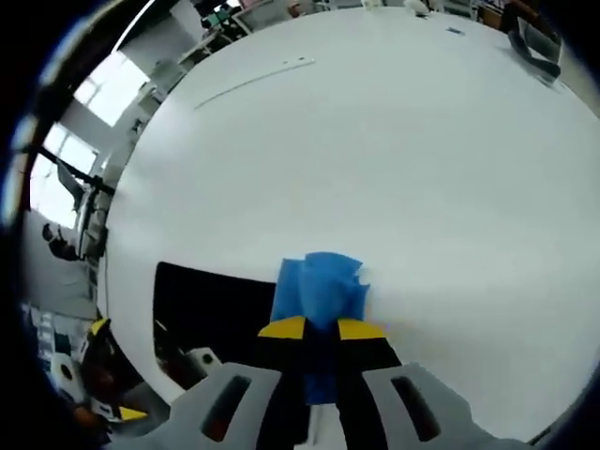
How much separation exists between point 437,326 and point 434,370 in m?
0.037

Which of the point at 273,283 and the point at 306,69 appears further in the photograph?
the point at 306,69

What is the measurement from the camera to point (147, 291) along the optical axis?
21.0 cm

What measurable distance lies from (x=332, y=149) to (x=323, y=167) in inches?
0.85

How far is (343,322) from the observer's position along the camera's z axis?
3.85 inches

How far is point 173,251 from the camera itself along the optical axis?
0.207m

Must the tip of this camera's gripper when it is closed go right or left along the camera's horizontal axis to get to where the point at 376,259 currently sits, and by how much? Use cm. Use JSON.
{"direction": "right", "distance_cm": 3.6}

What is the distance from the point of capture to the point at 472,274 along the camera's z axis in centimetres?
10.9

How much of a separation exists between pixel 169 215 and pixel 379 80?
0.344 m

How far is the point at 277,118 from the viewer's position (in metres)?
0.216

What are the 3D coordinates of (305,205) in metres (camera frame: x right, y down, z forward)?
(-0.005, -0.019, 0.167)

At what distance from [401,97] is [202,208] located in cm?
26.8

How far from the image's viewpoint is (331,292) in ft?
0.340

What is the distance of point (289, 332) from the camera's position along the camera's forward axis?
0.275 ft

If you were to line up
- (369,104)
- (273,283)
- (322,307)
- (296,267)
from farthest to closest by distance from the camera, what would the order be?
(369,104) > (273,283) > (296,267) > (322,307)

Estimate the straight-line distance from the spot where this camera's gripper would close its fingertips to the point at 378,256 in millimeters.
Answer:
52

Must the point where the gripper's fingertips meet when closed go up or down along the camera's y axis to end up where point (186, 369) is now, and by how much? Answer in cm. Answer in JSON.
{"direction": "down", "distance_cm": 10.8}

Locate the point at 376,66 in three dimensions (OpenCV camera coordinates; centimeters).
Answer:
(9.4, -23.7, 20.4)

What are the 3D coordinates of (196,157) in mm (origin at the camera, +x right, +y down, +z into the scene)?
(-176, -108, 251)

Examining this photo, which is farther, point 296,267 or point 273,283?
point 273,283

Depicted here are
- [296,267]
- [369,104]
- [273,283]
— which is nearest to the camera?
[296,267]

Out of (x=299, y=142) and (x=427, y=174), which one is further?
(x=299, y=142)

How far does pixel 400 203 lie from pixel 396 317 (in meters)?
0.085

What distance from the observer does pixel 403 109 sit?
0.550ft

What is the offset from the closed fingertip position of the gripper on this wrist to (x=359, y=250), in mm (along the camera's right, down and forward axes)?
(24, -39, 14)

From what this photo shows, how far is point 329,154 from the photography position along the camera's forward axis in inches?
6.92

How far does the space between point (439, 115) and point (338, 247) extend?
17.8cm
